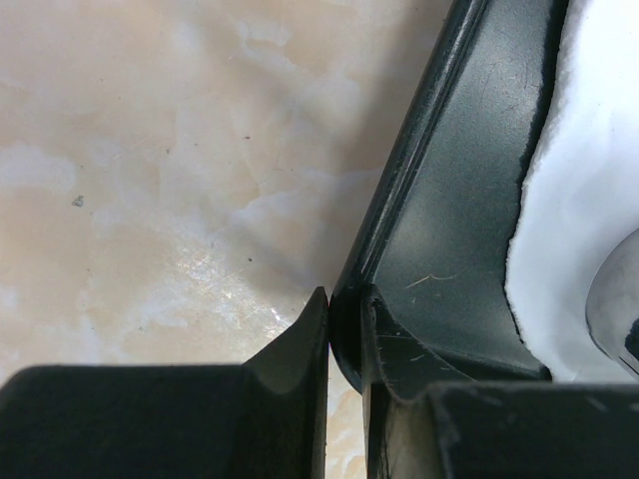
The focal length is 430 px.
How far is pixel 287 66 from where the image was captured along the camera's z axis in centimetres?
12.9

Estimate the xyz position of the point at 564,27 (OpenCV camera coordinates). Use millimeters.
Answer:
(74, -64, 124)

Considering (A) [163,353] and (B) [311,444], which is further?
(A) [163,353]

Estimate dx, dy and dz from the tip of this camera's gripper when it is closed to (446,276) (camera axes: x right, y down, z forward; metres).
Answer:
(0.036, -0.006, 0.006)

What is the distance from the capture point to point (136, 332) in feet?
0.514

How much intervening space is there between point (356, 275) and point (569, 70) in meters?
0.093

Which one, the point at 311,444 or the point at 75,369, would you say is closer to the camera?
the point at 75,369

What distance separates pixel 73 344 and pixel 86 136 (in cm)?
7.4

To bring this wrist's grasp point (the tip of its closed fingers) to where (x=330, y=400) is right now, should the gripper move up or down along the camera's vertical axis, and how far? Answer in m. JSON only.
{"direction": "down", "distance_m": 0.045}

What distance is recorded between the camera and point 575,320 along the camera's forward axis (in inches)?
6.41

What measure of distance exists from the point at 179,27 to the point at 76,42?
2.9 centimetres

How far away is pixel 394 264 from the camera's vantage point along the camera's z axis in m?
0.152

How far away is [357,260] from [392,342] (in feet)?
0.169

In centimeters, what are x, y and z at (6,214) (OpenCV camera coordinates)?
(-9.7, -0.8, 14.0)

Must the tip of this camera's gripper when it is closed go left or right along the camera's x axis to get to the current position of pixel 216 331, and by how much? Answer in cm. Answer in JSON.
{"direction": "left", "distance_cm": 4.7}

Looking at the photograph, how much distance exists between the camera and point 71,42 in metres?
0.124

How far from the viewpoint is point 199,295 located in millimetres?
153

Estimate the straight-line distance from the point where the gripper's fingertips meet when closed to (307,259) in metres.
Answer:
0.019

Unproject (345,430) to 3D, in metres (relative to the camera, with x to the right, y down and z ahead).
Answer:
(0.011, 0.080, 0.179)

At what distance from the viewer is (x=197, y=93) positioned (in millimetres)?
130

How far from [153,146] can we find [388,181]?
0.243 feet

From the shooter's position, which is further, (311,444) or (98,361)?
(98,361)

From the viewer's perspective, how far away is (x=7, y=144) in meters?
0.132

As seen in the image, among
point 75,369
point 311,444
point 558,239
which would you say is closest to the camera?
point 75,369

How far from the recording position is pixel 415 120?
5.29 inches

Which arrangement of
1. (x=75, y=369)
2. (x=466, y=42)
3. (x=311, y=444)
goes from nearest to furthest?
(x=75, y=369), (x=311, y=444), (x=466, y=42)

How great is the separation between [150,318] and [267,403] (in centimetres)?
12.6
